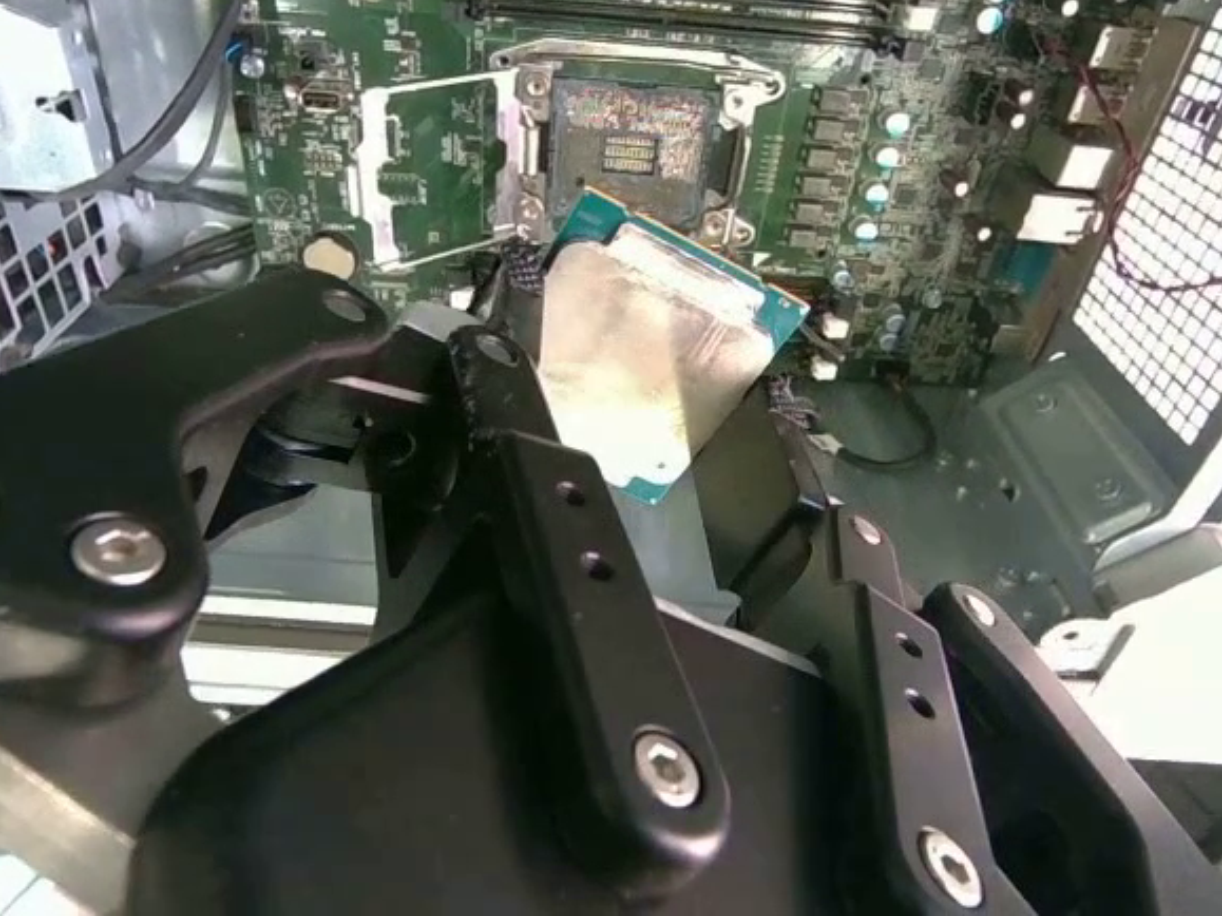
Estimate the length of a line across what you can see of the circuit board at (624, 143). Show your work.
Physical span: about 28.3 cm
Opposite edges: (245, 143), (1024, 143)
Apparent span = 1024 - 245 = 779 px
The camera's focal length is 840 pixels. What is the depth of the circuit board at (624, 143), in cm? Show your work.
Distance = focal length * physical span / apparent span = 840 * 28.3 / 779 = 30.5 cm
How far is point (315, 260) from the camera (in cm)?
32.7
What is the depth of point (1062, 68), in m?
0.28
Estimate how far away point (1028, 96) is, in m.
0.28
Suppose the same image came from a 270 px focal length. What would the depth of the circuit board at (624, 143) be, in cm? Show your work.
Distance = focal length * physical span / apparent span = 270 * 28.3 / 779 = 9.8 cm
